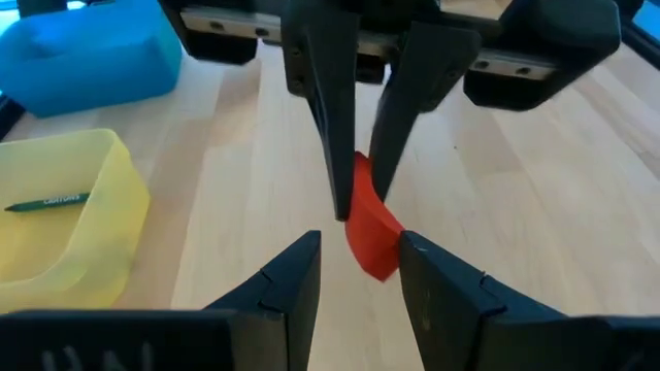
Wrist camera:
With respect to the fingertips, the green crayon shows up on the left side of the frame.
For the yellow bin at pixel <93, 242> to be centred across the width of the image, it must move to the right.
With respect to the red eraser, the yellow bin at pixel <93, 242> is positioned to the left in the frame.
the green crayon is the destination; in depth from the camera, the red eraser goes farther
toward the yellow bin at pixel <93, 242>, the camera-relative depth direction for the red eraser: farther
